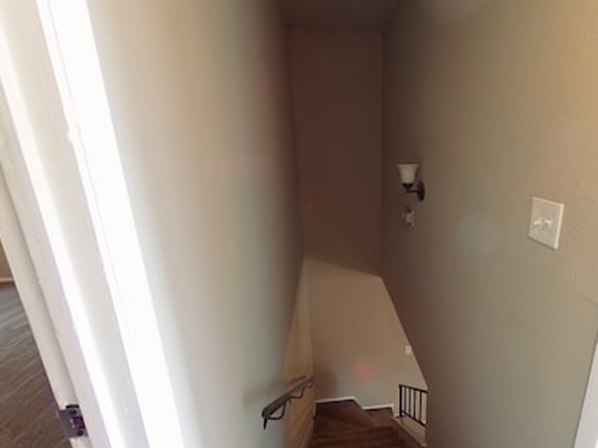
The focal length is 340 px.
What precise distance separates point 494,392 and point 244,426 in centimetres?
90

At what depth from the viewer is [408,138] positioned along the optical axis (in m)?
2.33

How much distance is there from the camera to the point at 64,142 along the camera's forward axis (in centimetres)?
51

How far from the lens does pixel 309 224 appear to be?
3824 millimetres

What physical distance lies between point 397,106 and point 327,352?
293 centimetres

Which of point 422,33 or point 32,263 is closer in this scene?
point 32,263

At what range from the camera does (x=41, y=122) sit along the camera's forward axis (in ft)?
1.67

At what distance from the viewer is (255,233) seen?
151 centimetres

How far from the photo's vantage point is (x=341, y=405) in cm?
416

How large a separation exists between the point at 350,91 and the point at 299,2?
919mm

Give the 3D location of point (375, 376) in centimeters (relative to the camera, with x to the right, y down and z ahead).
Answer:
(104, 198, 419)

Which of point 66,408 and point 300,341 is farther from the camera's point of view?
point 300,341

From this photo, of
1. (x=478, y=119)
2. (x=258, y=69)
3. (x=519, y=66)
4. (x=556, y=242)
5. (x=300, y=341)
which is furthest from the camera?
(x=300, y=341)

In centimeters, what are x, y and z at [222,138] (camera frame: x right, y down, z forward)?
(-21, -26, 114)

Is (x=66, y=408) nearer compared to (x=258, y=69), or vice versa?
(x=66, y=408)

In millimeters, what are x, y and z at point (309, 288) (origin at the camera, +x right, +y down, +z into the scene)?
(199, 754, 3982)

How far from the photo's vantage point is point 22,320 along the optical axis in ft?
11.1

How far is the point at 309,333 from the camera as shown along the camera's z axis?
4008 millimetres

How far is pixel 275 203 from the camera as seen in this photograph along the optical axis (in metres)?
2.09

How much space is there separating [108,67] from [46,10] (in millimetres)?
122

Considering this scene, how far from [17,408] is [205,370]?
185 centimetres

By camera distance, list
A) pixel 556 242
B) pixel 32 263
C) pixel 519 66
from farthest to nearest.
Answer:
pixel 519 66 > pixel 556 242 > pixel 32 263

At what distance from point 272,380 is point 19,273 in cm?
133
